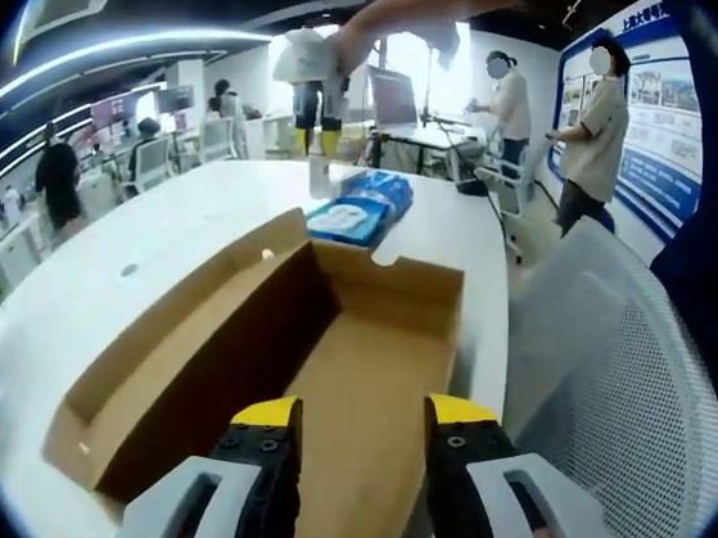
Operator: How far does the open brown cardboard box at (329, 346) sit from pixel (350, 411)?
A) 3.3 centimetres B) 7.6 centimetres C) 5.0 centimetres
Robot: B
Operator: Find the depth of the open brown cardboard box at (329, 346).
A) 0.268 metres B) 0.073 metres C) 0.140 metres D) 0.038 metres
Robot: A
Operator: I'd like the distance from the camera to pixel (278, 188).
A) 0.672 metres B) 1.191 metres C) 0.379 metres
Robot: A
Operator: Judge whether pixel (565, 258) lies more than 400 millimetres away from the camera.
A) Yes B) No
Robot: B
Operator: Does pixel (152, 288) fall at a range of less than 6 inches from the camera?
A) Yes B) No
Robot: B
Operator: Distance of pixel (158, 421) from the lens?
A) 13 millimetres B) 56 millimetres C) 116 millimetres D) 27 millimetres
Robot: C
